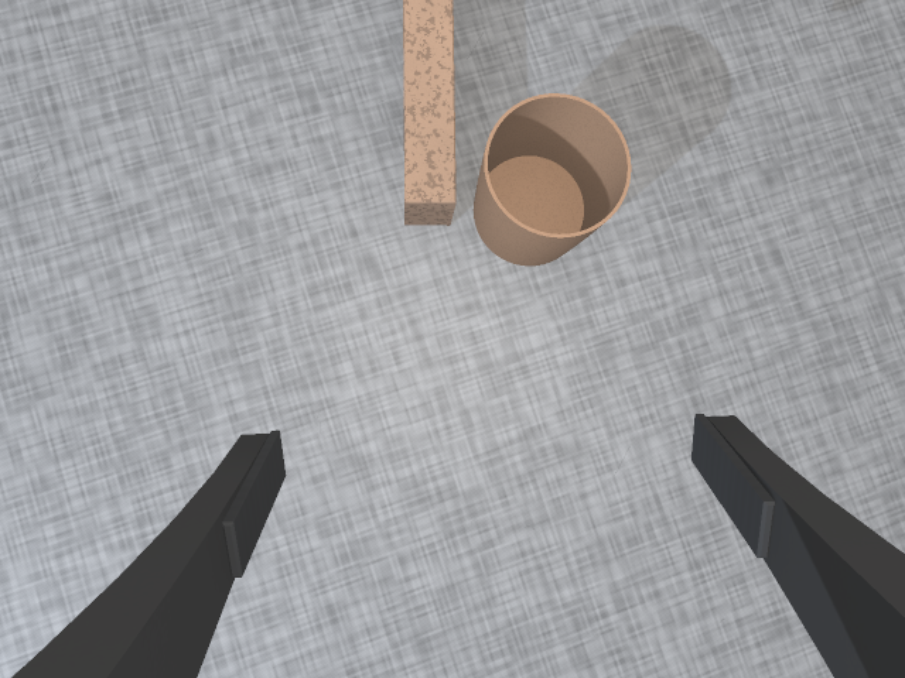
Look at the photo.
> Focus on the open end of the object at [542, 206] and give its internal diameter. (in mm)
68
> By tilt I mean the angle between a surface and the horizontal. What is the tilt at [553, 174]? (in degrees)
0
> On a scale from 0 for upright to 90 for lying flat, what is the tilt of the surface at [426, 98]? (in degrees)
90
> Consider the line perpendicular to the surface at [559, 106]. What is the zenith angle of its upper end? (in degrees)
89
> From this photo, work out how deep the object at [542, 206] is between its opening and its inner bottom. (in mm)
72
